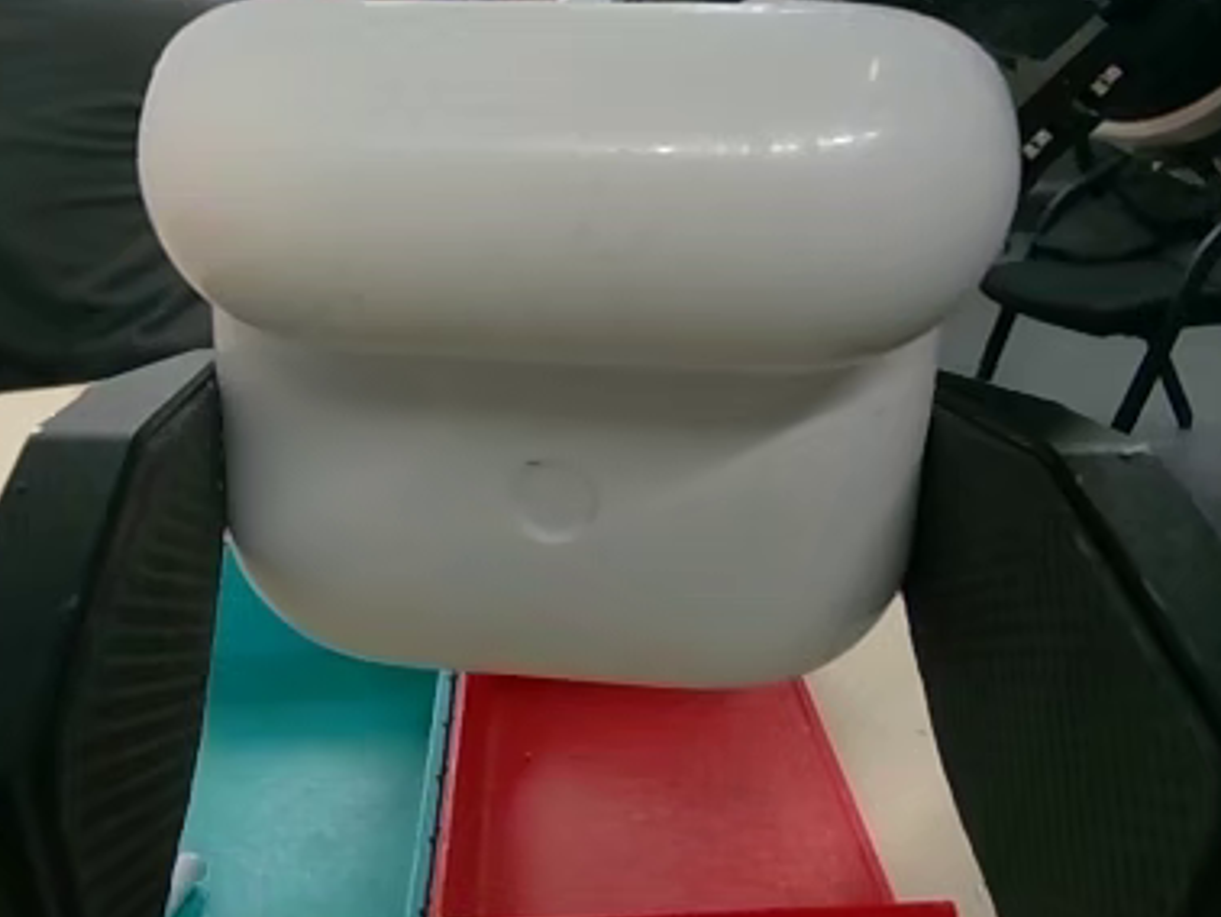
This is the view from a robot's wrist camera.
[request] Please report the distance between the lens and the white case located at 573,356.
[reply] It's roughly 80 millimetres from the lens.
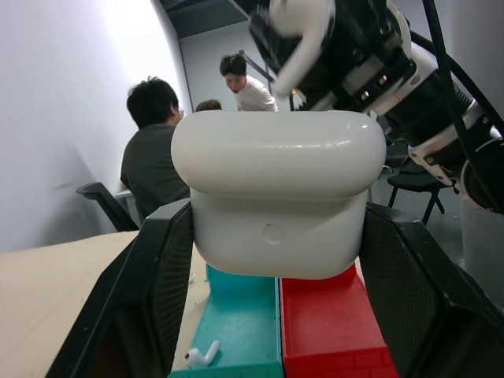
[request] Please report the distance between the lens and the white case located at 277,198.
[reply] It's roughly 80 millimetres from the lens.
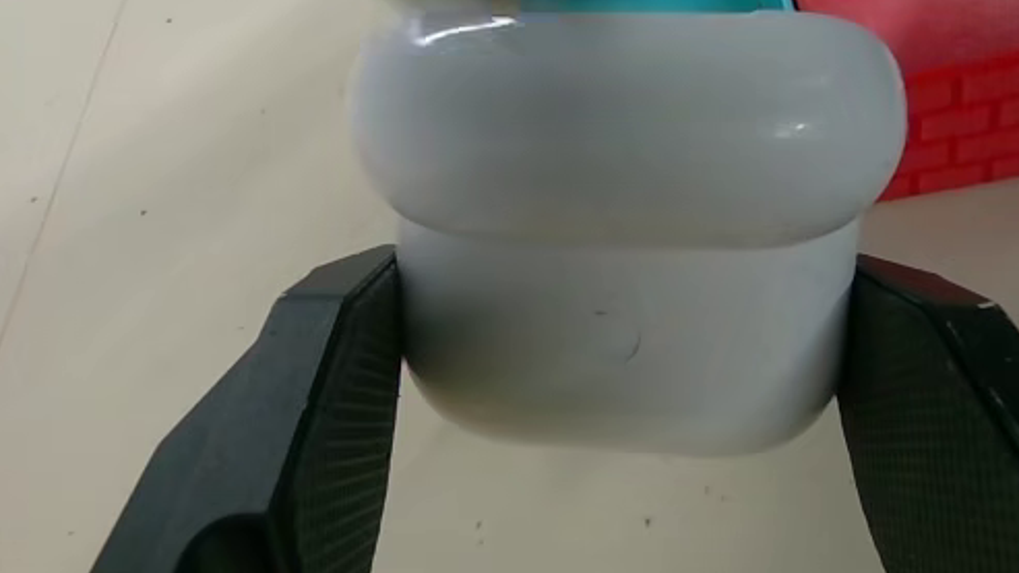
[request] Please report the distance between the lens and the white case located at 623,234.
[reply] It's roughly 80 millimetres from the lens.
